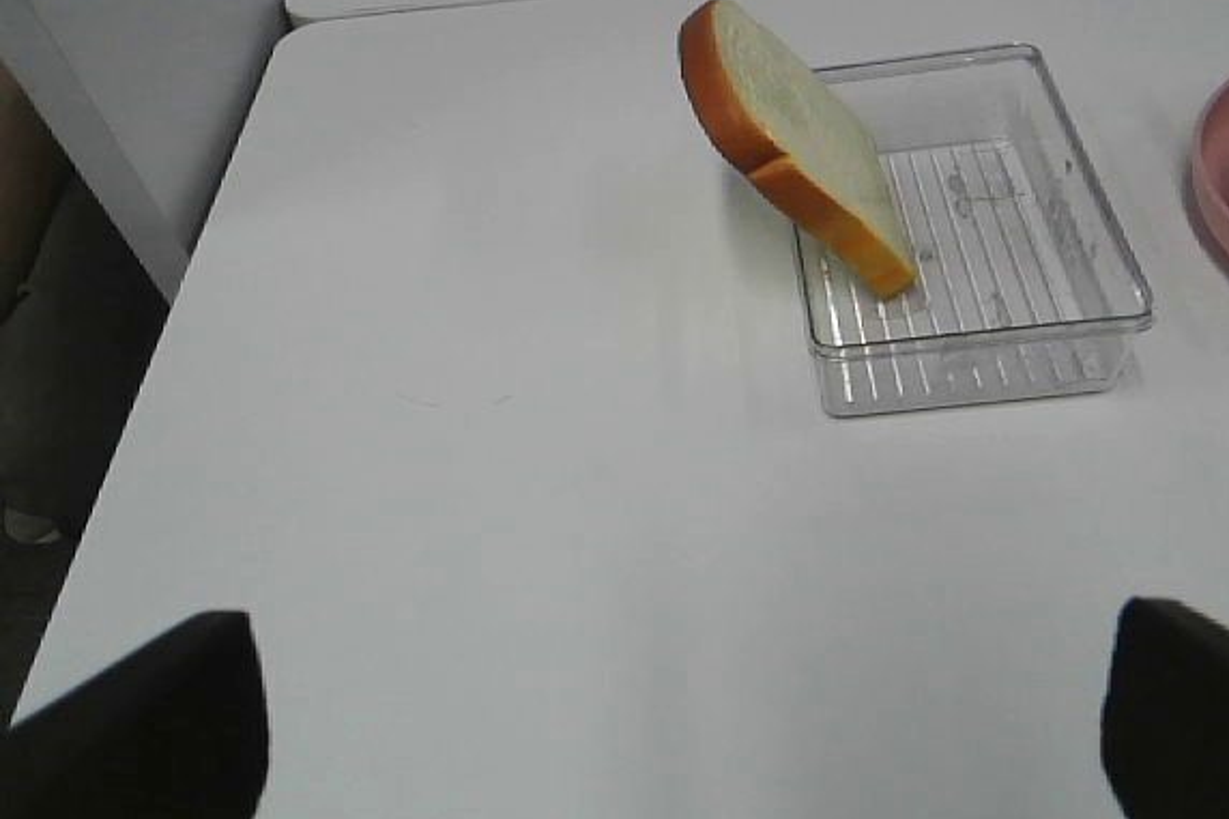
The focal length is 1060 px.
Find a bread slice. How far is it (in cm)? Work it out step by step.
Pixel: (770, 115)
Endpoints: (682, 27), (914, 260)
Apparent span = sqrt((914 - 682)^2 + (260 - 27)^2) = 329 px
Actual span ≈ 14.5 cm
Distance from the camera = focal length * actual span / apparent span = 1060 * 14.5 / 329 = 46.7 cm
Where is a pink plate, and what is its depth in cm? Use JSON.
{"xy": [1219, 166], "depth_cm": 51.1}
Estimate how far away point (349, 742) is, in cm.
37.7
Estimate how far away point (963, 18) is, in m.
0.629
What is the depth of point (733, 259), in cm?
51.6
